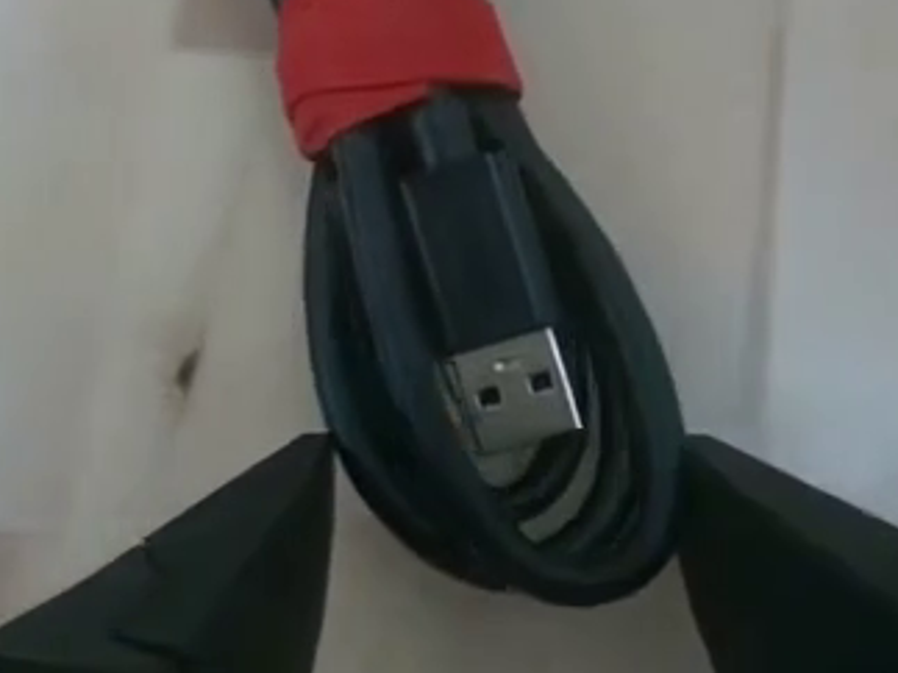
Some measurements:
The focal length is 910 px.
Q: State the distance between the gripper fingertips and the USB plug at (507, 396). Answer in inches.
A: 0.5 inches.
